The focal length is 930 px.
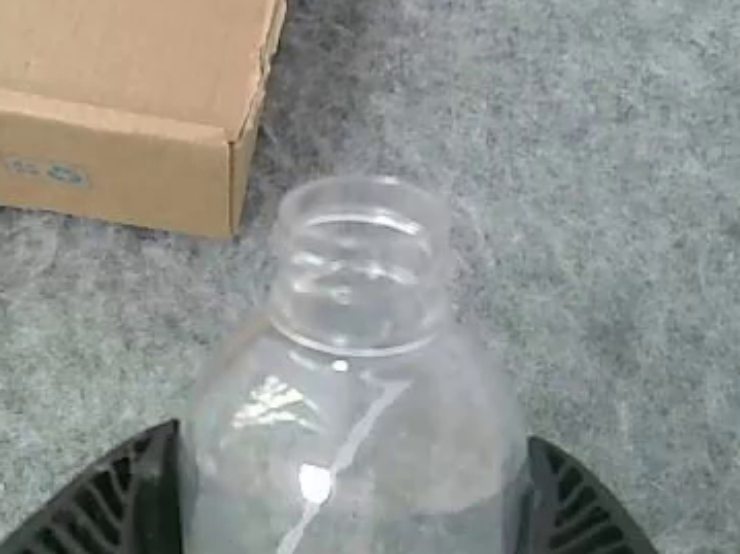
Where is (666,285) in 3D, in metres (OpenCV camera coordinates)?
(0.078, 0.002, 0.249)

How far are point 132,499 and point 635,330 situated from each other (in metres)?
0.165

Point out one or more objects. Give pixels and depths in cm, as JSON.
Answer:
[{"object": "cardboard box", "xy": [17, 1], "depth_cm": 26.0}, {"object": "uncapped bottle", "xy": [355, 517], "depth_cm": 11.8}]

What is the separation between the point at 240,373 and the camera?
12.6cm

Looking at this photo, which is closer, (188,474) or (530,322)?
(188,474)

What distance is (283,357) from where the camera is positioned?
4.90 inches

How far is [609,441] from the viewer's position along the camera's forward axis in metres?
0.233

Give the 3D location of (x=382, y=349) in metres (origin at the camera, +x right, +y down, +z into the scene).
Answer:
(0.002, 0.010, 0.125)

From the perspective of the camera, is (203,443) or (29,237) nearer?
(203,443)

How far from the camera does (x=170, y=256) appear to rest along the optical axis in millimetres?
239

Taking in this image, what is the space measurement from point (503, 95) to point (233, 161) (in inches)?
3.92

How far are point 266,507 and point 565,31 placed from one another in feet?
0.653

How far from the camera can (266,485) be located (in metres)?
0.119

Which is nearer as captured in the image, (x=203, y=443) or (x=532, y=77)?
(x=203, y=443)

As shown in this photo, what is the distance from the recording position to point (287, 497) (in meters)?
0.118

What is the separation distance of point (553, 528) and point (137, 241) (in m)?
0.156

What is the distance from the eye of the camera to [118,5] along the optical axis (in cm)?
26.2

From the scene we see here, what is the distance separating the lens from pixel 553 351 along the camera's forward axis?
240 mm
